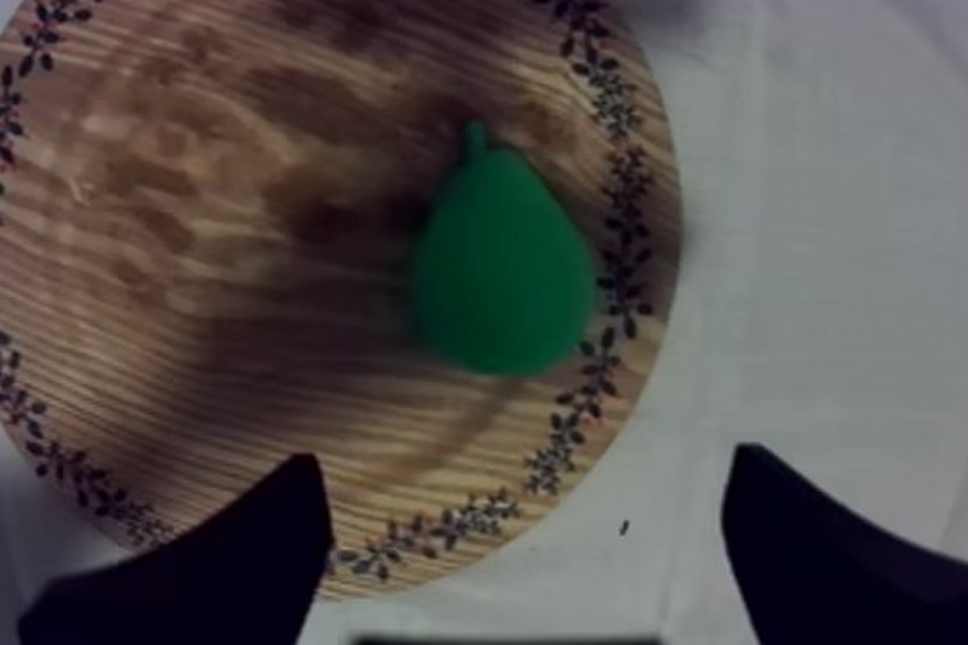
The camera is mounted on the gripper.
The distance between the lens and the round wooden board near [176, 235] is 22.5 cm.
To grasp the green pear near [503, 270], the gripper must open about 6.0 cm.
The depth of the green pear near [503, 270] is 20.8 cm.
